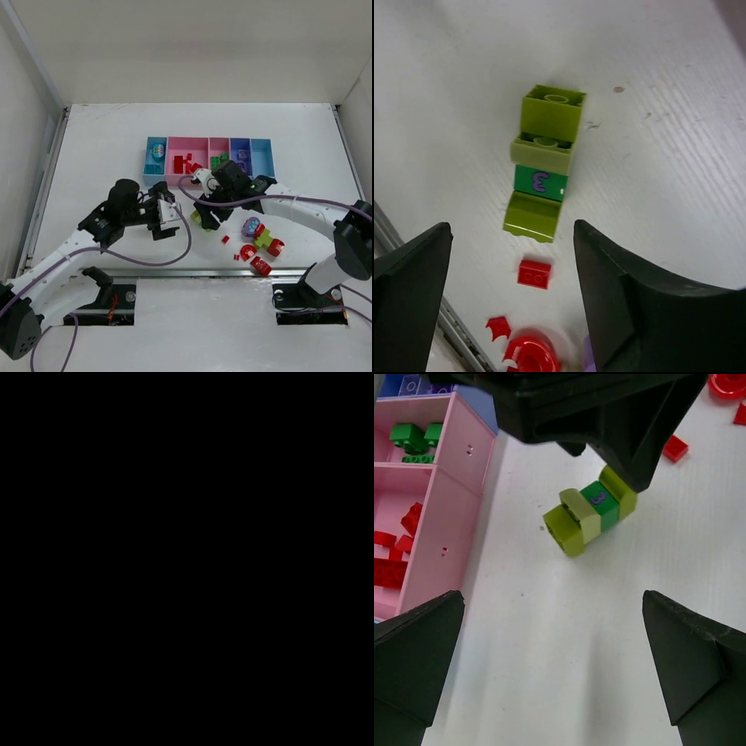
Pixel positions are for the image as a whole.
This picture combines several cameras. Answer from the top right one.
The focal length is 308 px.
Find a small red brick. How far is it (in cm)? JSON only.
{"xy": [534, 273], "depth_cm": 23.6}
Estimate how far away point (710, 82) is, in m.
0.18
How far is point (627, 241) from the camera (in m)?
0.22
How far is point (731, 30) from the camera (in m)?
0.17
